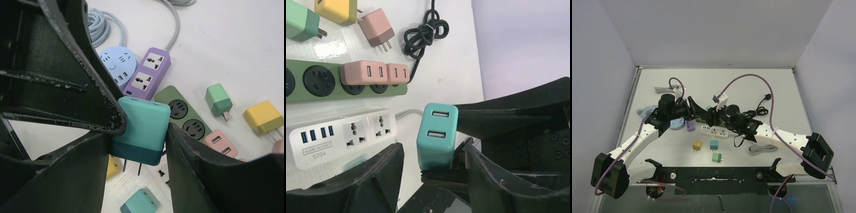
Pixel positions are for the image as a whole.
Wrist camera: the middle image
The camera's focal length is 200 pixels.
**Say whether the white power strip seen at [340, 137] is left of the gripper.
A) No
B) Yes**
B)

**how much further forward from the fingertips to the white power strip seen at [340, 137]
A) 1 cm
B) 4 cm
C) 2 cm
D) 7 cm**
D)

